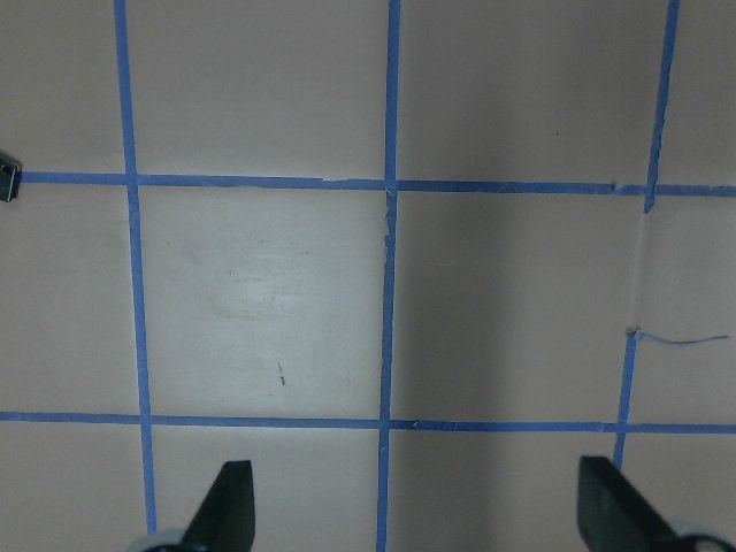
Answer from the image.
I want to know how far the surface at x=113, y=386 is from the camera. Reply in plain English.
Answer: The camera depth at the surface at x=113, y=386 is 53.2 cm.
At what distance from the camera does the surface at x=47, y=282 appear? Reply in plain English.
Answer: Relative to the camera, the surface at x=47, y=282 sits at a depth of 51.1 cm.
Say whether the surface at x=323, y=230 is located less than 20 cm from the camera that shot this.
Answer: no
